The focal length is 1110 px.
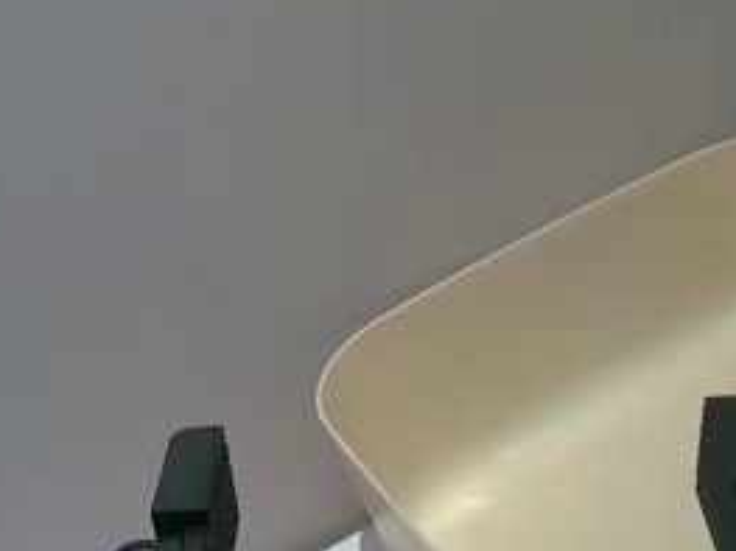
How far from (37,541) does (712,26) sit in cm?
33.0

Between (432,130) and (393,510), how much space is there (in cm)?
15.1

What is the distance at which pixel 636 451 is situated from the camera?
41.4 centimetres

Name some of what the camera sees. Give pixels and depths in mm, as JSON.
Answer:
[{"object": "box", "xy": [631, 199], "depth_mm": 442}]

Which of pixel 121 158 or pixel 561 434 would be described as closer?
pixel 121 158

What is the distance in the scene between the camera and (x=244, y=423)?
401mm

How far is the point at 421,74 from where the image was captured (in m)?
0.398

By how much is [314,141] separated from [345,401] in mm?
91

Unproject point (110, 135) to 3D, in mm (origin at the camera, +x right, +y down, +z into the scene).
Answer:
(-82, -45, 352)

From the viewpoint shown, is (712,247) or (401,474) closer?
(401,474)

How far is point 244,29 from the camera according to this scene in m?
0.364

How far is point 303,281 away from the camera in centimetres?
39.8

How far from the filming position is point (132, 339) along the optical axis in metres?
0.374

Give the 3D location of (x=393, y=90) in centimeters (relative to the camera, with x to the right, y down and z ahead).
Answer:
(0.9, -6.7, 39.5)

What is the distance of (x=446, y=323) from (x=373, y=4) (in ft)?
0.392

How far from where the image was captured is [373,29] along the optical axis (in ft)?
1.263

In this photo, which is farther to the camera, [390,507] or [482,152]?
[482,152]

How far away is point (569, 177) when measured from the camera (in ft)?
1.446
